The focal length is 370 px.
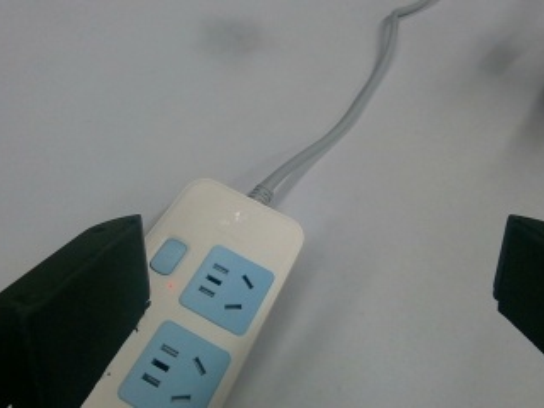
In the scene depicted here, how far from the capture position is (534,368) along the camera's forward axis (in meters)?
0.20

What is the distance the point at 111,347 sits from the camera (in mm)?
75

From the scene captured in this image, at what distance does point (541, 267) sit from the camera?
0.07 metres

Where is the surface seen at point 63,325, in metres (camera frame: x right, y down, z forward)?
(-0.034, 0.020, 0.062)

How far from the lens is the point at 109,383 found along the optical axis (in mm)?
149

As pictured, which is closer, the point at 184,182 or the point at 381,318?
the point at 381,318

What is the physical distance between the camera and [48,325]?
0.194 ft

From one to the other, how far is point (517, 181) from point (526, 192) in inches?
0.45

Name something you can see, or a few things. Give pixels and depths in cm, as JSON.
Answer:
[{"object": "blue sockets", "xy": [225, 284], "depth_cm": 17.7}]

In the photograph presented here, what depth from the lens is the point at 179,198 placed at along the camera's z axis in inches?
7.85

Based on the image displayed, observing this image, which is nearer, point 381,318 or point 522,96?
point 381,318

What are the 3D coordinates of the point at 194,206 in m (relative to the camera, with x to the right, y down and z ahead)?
(-0.041, 0.001, 0.198)

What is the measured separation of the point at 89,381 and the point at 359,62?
32.2cm

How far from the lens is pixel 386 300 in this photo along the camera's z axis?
0.701ft

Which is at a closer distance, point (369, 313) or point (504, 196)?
point (369, 313)

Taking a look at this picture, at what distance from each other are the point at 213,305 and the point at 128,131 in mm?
145

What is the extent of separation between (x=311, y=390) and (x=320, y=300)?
47 mm

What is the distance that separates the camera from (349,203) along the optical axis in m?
0.25
